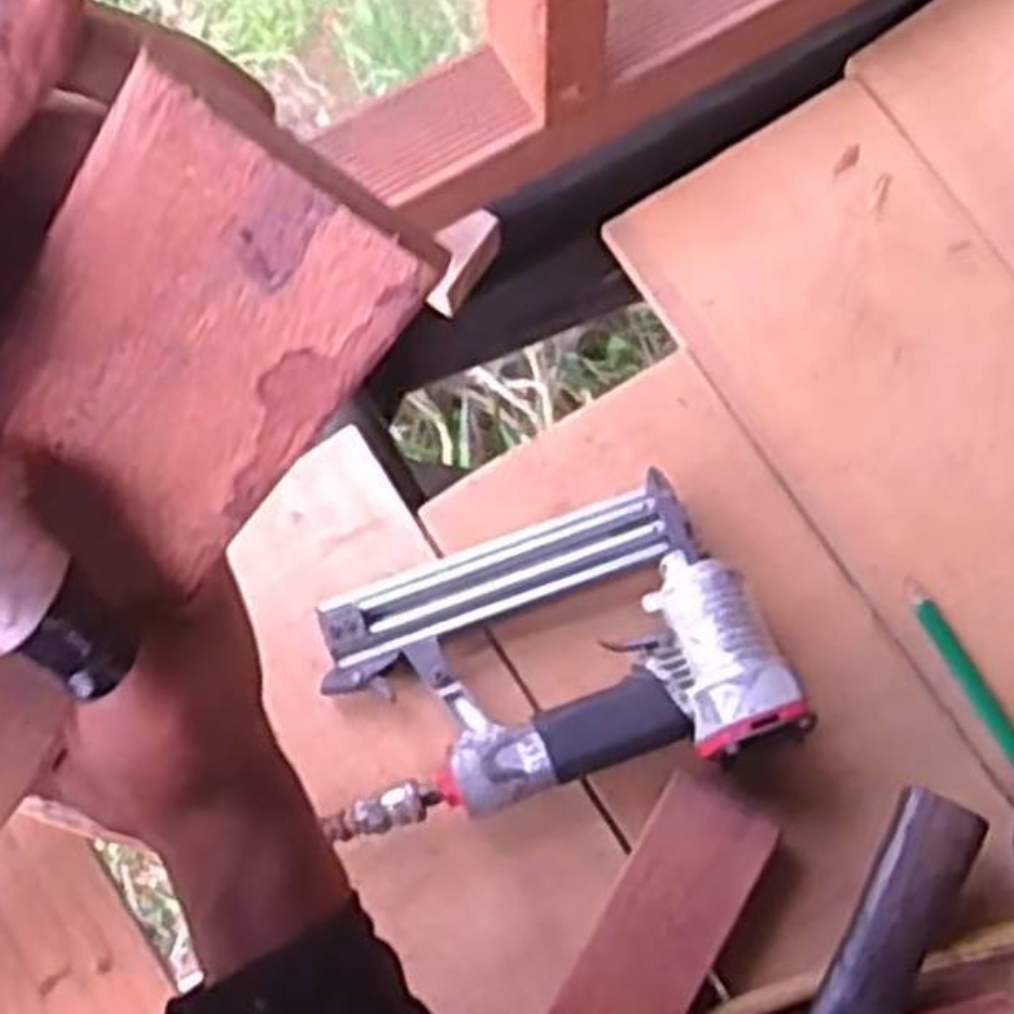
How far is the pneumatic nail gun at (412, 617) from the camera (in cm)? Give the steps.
Edge pixels: (324, 831), (781, 652)
Actual span ≈ 26.7 cm
Span in pixels = √((781 - 324)² + (831 - 652)²) = 491 px
Focal length ≈ 1250 px
Distance from the camera = focal length · actual span / span in pixels = 1250 · 26.7 / 491 = 68.0 cm
